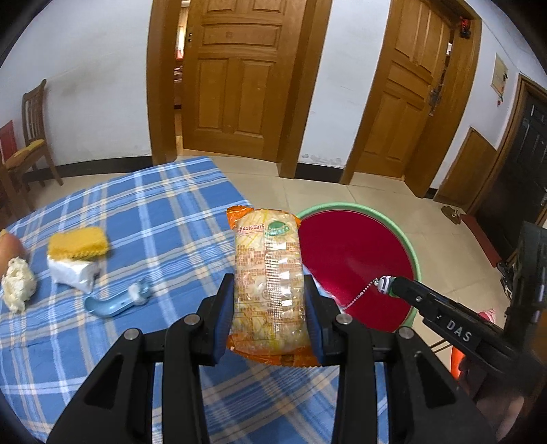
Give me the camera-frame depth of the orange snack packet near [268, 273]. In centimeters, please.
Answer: around 10.9 cm
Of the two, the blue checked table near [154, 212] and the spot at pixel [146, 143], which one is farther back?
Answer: the spot at pixel [146, 143]
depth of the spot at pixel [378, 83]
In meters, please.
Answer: around 0.956 m
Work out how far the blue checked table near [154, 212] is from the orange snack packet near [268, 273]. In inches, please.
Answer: around 8.8 in
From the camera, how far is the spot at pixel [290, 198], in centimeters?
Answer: around 126.8 cm
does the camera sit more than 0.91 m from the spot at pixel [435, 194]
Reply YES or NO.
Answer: YES
